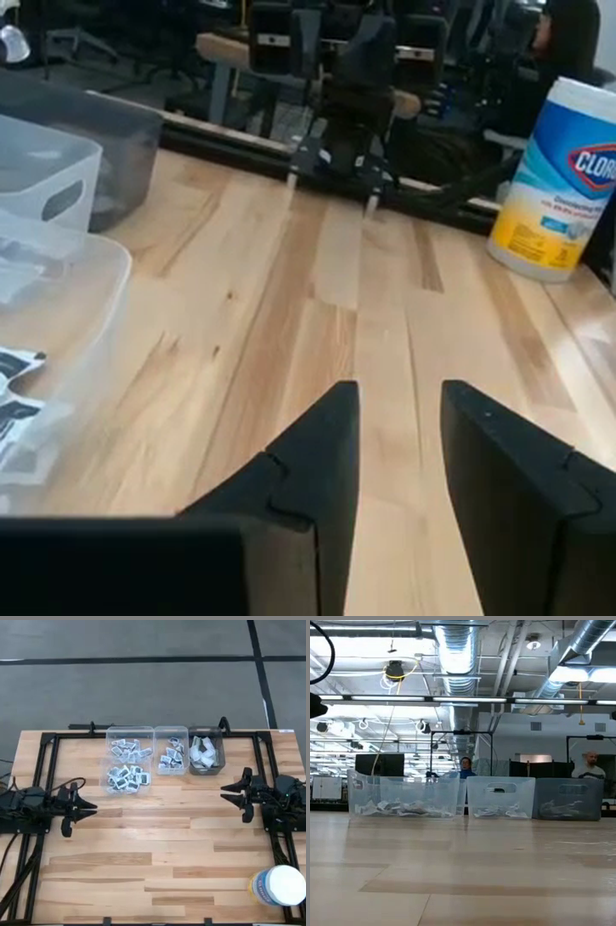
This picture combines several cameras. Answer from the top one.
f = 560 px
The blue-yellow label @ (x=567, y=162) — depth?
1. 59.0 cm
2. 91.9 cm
1
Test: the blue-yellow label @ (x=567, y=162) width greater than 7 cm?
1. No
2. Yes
2
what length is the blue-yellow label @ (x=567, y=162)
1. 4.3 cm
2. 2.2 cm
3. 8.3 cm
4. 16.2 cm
4
